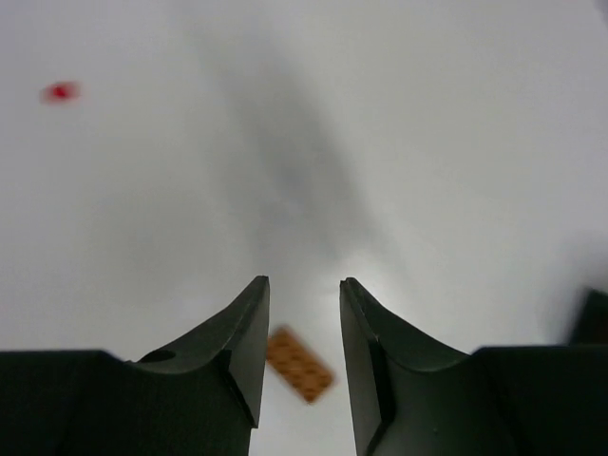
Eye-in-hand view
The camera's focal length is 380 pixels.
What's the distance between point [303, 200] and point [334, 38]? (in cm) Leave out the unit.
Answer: 12.9
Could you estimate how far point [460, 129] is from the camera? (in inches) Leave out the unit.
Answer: 11.7
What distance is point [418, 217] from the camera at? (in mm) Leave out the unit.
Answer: 301
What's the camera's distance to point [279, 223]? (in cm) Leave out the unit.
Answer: 30.2
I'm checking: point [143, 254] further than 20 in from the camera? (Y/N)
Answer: N
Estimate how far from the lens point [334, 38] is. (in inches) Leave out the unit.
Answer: 11.5
